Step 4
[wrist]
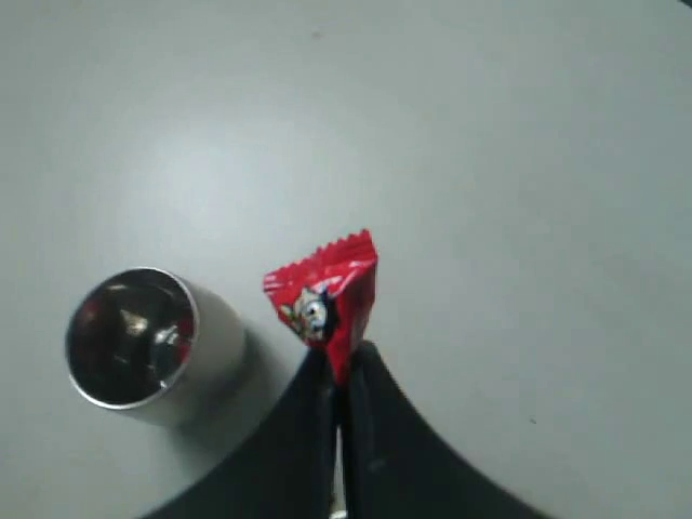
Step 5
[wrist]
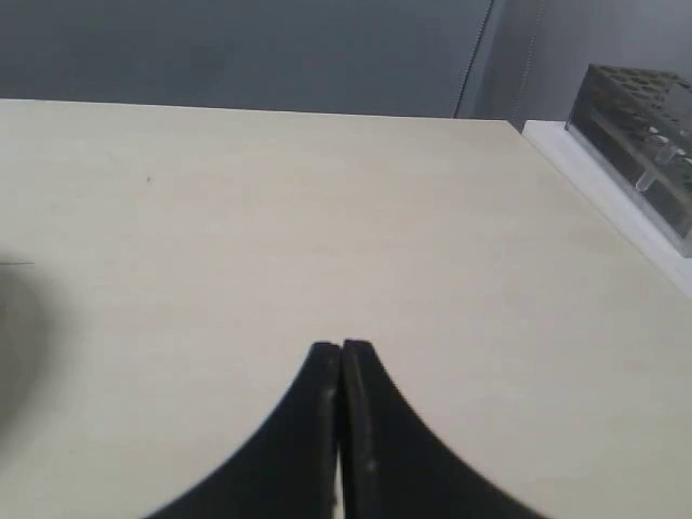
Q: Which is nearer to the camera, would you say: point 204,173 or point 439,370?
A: point 439,370
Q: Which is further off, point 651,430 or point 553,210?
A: point 553,210
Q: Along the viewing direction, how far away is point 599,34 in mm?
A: 742
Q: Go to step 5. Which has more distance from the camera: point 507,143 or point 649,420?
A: point 507,143
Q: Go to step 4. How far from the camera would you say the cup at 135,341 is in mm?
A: 280
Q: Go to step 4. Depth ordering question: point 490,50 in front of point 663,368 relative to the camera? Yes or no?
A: No.
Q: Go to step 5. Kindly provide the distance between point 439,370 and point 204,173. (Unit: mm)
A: 297
